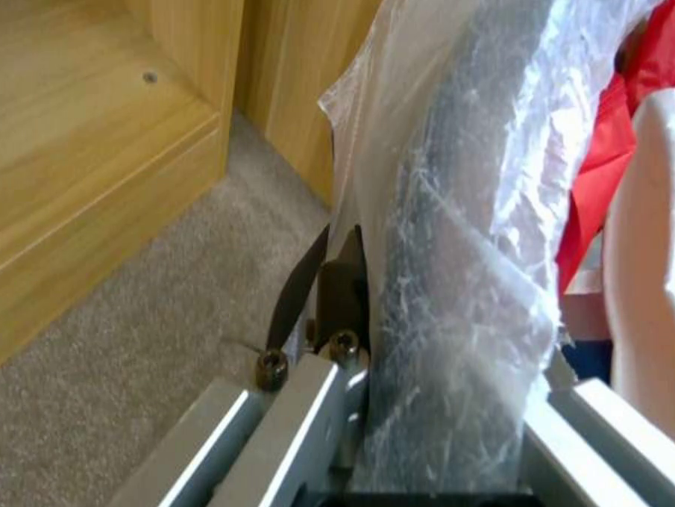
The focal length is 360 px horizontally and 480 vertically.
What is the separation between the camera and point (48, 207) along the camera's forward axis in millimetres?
303

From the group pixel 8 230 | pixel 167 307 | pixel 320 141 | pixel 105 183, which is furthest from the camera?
pixel 320 141

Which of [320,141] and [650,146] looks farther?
[320,141]

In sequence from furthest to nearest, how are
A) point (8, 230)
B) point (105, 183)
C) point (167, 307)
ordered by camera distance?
point (167, 307) > point (105, 183) > point (8, 230)

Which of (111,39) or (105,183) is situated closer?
(105,183)

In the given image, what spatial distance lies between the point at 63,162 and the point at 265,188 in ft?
0.777

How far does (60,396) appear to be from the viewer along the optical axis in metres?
0.320

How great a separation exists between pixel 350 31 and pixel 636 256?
34.0 centimetres

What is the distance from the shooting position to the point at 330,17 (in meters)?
0.406

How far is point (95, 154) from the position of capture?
1.110 feet

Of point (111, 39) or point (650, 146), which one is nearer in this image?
point (650, 146)

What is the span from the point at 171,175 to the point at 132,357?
0.482 feet

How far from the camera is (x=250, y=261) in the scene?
45.0 centimetres

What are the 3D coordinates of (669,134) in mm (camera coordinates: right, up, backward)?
(112, 30, -123)

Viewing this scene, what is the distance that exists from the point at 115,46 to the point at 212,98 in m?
0.114

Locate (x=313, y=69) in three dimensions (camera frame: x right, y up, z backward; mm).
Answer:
(-30, 170, -449)

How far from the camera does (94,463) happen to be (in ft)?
1.013

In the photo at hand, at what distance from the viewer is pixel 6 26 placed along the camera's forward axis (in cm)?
36.2

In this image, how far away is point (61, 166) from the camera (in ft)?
1.059

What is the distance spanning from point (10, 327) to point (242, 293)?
207mm

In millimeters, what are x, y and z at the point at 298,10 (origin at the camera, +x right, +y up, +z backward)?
(-46, 212, -425)

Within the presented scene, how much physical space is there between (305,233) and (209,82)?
185 millimetres

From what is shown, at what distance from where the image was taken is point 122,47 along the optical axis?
408 millimetres
